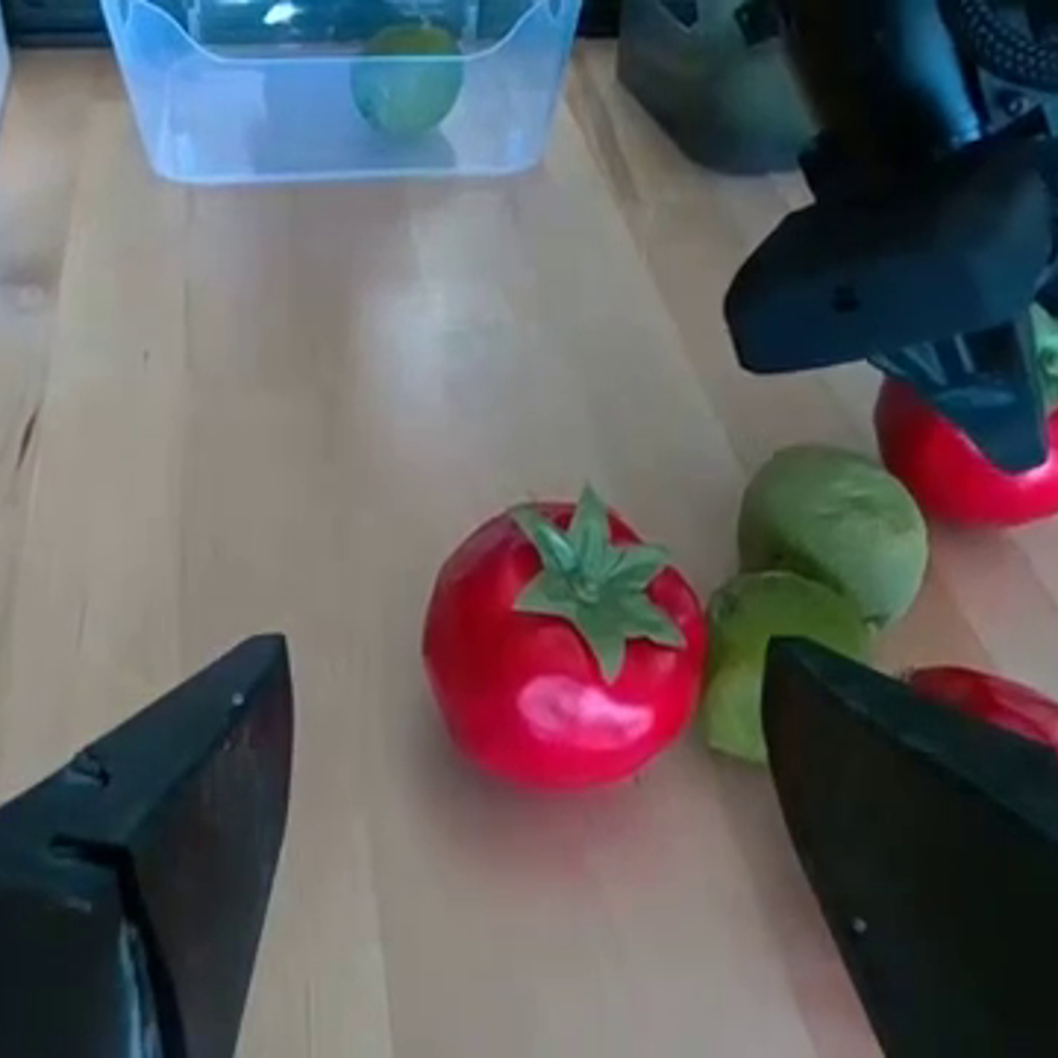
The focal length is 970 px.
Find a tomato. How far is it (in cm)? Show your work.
Pixel: (565, 618)
Edge pixels: (470, 539), (649, 757)
Apparent size = √((649 - 470)² + (757 - 539)²) = 282 px
Real size ≈ 6.4 cm
Distance from the camera = focal length · real size / apparent size = 970 · 6.4 / 282 = 22.0 cm
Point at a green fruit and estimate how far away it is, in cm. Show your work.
Pixel: (833, 527)
Edge pixels: (748, 490), (928, 564)
Apparent size = √((928 - 748)² + (564 - 490)²) = 195 px
Real size ≈ 5.2 cm
Distance from the camera = focal length · real size / apparent size = 970 · 5.2 / 195 = 25.9 cm
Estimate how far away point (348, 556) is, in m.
0.294
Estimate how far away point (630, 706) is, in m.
0.210
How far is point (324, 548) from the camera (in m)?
0.296
